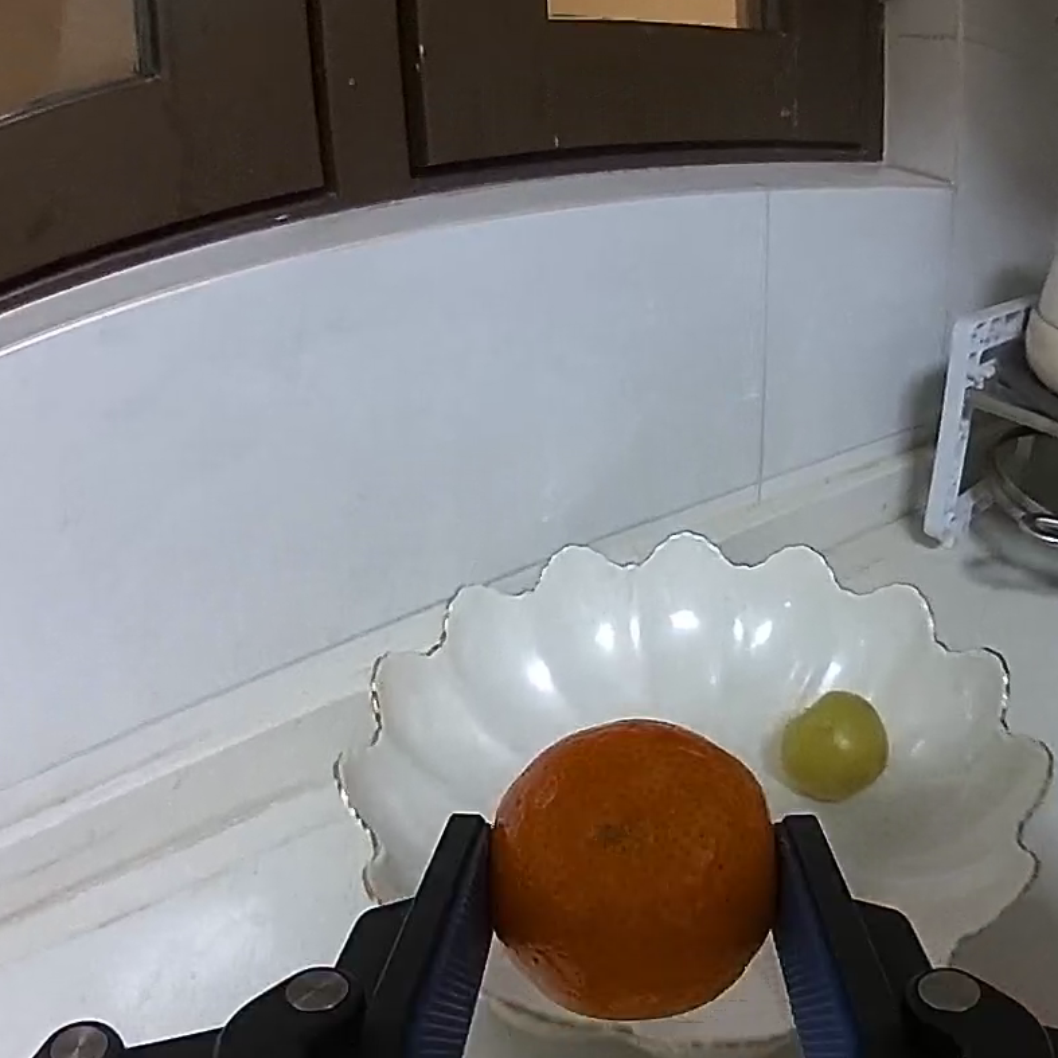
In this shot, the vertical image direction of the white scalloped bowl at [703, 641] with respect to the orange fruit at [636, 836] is up.
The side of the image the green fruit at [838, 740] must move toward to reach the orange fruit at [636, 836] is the left.
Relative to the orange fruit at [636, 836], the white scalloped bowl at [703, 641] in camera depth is farther.
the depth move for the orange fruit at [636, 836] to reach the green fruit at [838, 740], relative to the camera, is farther
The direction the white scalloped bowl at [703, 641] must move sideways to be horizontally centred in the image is left.
